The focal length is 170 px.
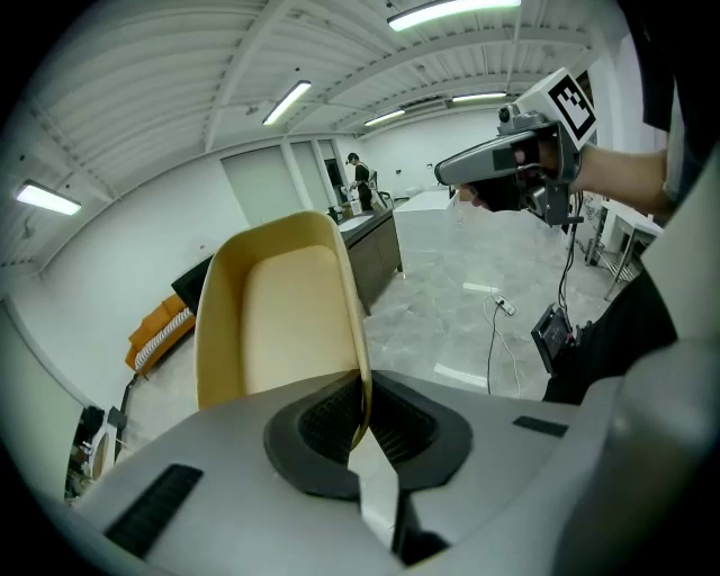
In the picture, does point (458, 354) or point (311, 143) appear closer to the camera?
point (458, 354)

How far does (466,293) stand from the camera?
4.729 ft

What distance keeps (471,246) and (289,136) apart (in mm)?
4724

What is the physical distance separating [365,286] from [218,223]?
3.184 meters

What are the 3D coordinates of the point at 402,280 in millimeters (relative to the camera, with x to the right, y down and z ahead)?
(445, -74, 1853)

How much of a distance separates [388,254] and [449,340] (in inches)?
38.05

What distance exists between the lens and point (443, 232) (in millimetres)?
1977

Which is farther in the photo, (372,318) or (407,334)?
(372,318)

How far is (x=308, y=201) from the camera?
4.007 m

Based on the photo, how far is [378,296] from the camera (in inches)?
68.81

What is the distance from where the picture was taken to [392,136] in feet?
13.778

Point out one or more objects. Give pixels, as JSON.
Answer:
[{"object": "thin tan wall", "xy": [363, 362]}]

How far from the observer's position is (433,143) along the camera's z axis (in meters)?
3.821

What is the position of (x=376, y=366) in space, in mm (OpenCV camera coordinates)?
(101, 561, 1138)

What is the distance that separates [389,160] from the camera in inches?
185.35

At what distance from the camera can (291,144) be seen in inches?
134.85

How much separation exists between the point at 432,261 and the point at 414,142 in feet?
14.967

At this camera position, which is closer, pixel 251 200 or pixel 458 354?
pixel 458 354
